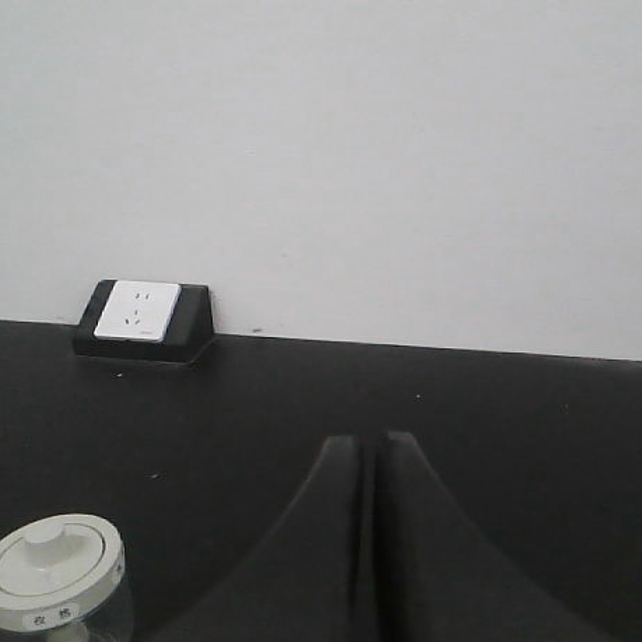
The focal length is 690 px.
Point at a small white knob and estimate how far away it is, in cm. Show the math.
Position in the image: (46, 537)
Edges: (39, 523), (53, 564)
Size in the image = sqrt((53 - 39)^2 + (564 - 523)^2) = 43 px
Physical size: about 2.6 cm
Distance = focal length * physical size / size in the image = 690 * 2.6 / 43 = 41.7 cm
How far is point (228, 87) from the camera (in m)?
0.782
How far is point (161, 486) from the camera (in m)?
0.617
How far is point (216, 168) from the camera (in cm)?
82.7
